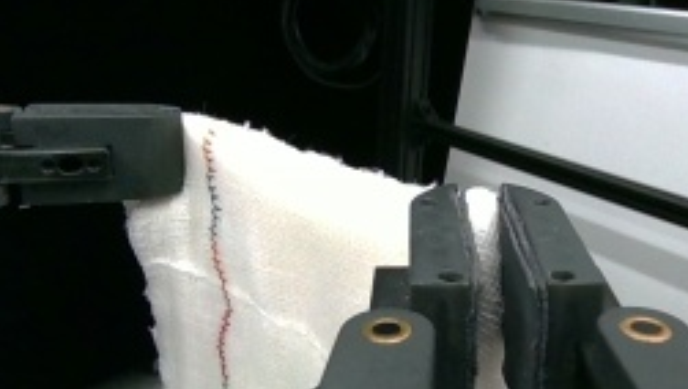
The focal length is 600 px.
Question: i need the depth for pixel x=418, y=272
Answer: It's about 80 mm away.

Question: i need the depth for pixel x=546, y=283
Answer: It's about 75 mm away.

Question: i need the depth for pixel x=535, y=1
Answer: It's about 1306 mm away.

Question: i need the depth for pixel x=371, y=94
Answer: It's about 1468 mm away.

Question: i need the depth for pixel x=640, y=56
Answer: It's about 1157 mm away.

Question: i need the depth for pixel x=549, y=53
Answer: It's about 1320 mm away.

